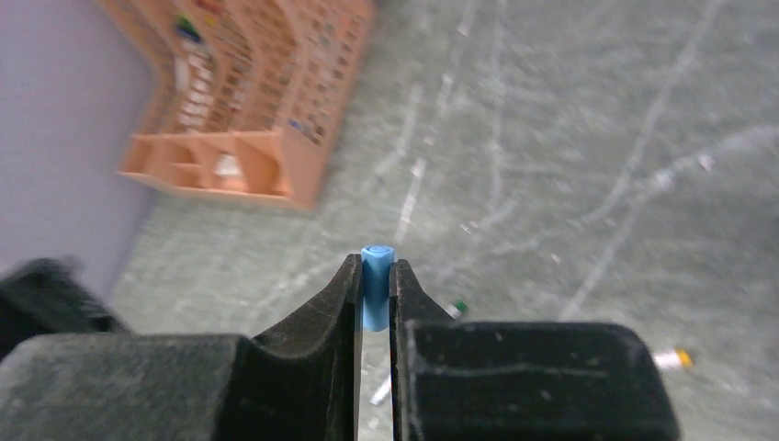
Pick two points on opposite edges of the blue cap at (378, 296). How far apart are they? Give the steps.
Real span ≈ 3.2 cm
Edge pixels: (378, 245), (378, 331)
Span in pixels = 331 − 245 = 86 px
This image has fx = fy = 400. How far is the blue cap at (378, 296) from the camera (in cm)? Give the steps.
Depth = focal length × real span ÷ span in pixels = 400 × 3.2 ÷ 86 = 14.9 cm
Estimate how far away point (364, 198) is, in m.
0.475
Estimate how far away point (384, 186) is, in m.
0.468
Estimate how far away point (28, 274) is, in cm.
17.6
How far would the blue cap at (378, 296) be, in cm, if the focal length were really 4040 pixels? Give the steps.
Depth = focal length × real span ÷ span in pixels = 4040 × 3.2 ÷ 86 = 150.3 cm
